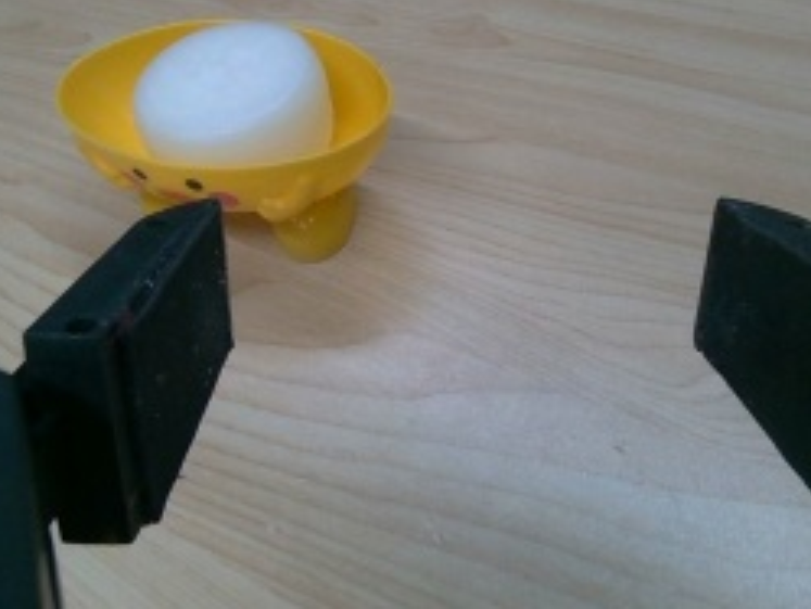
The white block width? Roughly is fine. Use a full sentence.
The span of the white block from edge to edge is 6 cm.
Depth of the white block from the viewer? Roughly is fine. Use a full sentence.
In this image, the depth of the white block is roughly 23 cm.
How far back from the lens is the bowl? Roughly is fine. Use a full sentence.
From where the picture was taken, the bowl is about 22 cm away.
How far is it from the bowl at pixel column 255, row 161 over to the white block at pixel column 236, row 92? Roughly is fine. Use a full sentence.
The actual distance between the bowl and the white block is close to 2 cm.
